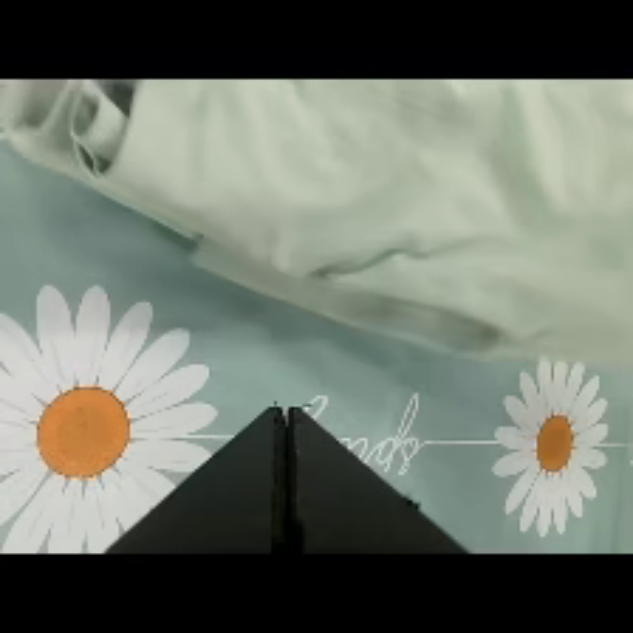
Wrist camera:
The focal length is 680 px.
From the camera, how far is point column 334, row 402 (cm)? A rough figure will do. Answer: About 35 cm.
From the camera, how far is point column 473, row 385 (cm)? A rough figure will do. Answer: About 41 cm.
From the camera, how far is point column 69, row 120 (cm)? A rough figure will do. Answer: About 27 cm.
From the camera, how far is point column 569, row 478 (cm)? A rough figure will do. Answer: About 47 cm.
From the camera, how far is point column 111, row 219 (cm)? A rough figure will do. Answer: About 29 cm.
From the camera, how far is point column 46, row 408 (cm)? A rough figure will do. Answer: About 27 cm.
